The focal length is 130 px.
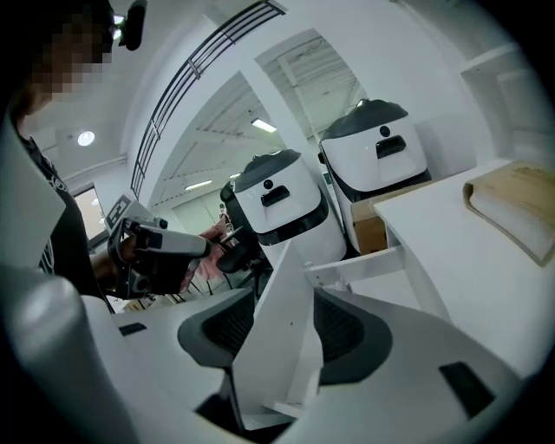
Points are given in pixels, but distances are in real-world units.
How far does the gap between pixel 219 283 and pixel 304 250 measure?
5.782 ft

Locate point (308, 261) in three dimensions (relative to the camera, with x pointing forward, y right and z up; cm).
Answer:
(88.1, 19.8, -26.7)

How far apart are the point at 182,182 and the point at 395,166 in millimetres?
4961

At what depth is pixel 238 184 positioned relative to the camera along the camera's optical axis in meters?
0.787

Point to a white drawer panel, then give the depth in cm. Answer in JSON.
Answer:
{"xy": [278, 329], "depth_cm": 21.9}

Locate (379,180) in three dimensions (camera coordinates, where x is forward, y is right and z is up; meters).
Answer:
(0.543, 0.495, 0.211)

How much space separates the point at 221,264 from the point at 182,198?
482.1cm

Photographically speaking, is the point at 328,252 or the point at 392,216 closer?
the point at 392,216

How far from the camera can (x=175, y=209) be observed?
436.8 cm

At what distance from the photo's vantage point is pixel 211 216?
221.56 inches

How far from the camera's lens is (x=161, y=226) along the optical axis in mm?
170

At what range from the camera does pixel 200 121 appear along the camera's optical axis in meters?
1.674

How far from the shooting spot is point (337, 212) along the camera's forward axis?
0.975 m

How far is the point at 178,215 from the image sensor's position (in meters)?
4.444

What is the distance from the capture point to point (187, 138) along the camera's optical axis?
183.6 centimetres

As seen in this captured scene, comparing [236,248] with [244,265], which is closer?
[244,265]

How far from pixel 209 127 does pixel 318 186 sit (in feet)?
8.972

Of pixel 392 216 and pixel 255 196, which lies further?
pixel 255 196
